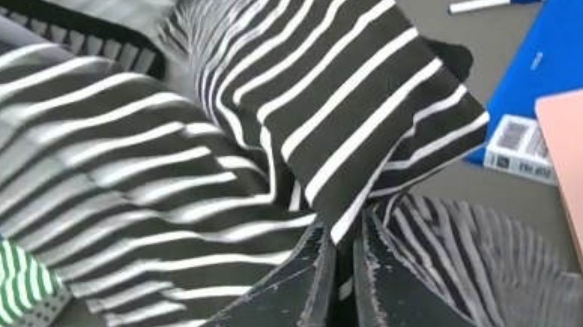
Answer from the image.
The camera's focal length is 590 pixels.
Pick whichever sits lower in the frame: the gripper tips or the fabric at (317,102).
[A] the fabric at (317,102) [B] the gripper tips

B

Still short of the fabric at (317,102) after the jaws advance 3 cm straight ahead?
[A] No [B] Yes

A

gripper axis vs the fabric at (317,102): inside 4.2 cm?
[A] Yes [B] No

A

